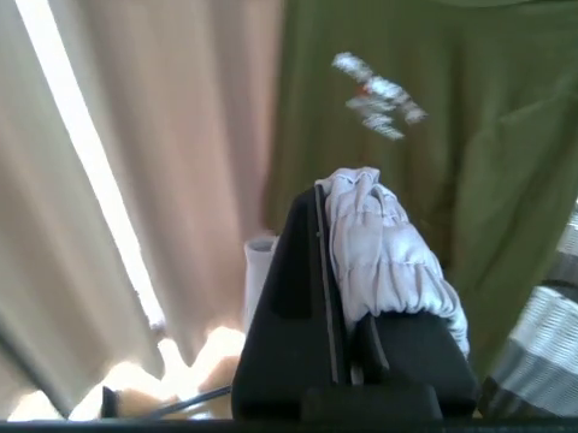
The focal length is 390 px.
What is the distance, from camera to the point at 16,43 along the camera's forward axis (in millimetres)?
466

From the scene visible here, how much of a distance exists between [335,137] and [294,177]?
12.0 centimetres

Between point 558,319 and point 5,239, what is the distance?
3.086 ft

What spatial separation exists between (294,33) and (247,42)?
3.66 inches

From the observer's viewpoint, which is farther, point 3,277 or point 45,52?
point 3,277

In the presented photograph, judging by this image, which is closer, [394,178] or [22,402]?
[394,178]

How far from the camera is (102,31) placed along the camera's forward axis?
0.496 meters

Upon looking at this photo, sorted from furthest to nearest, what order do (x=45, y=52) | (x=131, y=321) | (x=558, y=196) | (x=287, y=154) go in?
1. (x=131, y=321)
2. (x=287, y=154)
3. (x=45, y=52)
4. (x=558, y=196)

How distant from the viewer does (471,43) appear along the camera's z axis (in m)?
0.381

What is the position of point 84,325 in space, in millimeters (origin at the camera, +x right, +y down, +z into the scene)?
(-450, 241, 864)

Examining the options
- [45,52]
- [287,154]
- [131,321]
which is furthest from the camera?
[131,321]

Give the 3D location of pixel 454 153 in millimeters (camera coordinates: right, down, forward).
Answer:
(190, -73, 442)

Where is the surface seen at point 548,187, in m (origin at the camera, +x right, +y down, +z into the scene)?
(0.258, -0.029, 0.377)

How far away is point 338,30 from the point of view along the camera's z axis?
1.612 feet

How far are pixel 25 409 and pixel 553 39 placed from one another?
1242 mm

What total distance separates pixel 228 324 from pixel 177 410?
238 millimetres

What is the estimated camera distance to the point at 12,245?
65.7 centimetres

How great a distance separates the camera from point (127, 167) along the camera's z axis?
2.005 feet

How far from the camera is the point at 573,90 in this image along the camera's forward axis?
33.4 cm

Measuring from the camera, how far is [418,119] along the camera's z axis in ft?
1.534

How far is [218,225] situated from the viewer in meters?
0.773

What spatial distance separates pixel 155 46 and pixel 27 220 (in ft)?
1.209

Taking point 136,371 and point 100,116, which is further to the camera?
point 136,371
